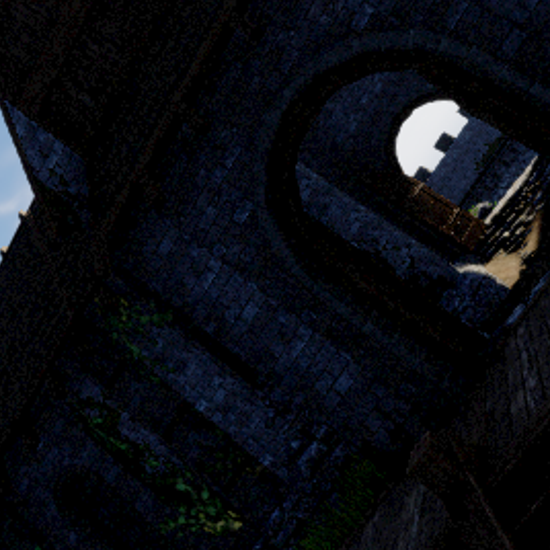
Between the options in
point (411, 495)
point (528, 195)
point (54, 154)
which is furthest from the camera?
point (528, 195)

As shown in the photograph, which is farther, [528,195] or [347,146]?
[347,146]

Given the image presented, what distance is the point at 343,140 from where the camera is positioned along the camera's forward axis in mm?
19641

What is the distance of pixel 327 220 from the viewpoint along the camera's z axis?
1696 centimetres

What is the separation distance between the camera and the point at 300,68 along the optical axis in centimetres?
795

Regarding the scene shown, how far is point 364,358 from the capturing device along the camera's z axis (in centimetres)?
878

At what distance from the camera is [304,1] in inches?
314

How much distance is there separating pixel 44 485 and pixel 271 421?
5.65 metres

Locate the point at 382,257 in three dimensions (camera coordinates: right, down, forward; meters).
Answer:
(2.64, -0.55, 16.76)

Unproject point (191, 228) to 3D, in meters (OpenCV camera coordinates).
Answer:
(-1.16, -0.68, 9.10)

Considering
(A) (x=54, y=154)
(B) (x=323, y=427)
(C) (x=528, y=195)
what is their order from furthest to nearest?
(C) (x=528, y=195), (B) (x=323, y=427), (A) (x=54, y=154)

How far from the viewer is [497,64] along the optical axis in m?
7.30

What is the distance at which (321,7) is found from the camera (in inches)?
312

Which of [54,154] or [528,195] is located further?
[528,195]

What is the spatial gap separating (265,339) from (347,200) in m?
8.54

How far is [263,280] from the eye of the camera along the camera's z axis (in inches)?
353

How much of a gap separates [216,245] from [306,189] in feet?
27.0

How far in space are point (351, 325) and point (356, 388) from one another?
0.88 metres

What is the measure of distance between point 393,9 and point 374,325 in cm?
386

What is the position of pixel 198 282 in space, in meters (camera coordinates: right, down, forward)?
(-1.07, 0.05, 9.20)

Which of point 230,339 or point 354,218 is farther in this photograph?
point 354,218

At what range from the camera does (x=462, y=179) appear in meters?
44.7

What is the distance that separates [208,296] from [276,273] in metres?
1.03
